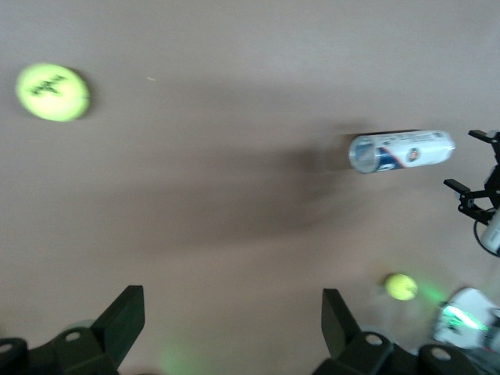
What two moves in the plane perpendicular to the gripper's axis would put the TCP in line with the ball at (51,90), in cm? Left: 22.6 cm, up: 16.3 cm
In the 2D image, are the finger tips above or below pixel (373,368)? Above
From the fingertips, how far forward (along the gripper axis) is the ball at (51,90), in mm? 202 mm
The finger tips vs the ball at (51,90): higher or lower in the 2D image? Lower
